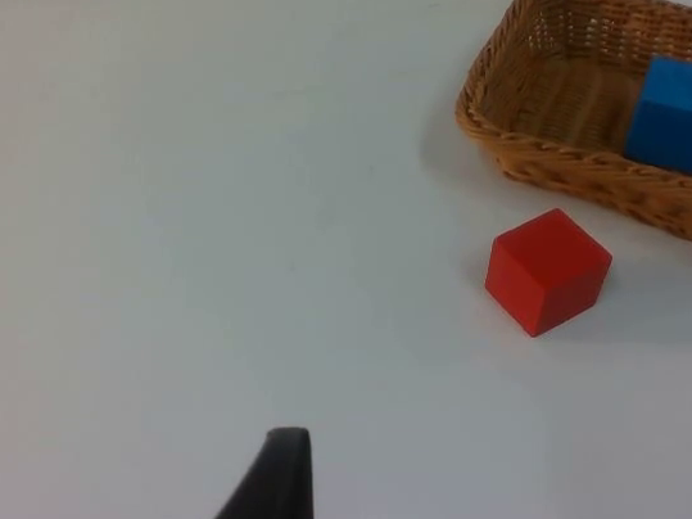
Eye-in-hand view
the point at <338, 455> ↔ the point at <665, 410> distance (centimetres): 18.5
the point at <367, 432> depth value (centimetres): 44.1
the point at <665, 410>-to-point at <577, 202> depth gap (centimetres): 10.8
